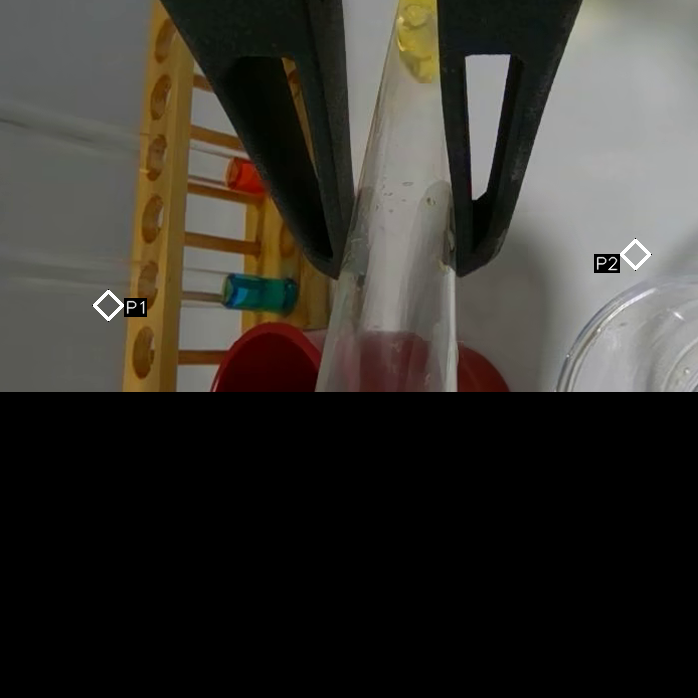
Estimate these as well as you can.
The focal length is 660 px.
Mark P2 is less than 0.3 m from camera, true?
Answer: yes
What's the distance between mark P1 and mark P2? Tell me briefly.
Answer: About 0.398 m, straight-line.
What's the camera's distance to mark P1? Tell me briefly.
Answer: Mark P1 sits about 0.500 m away.
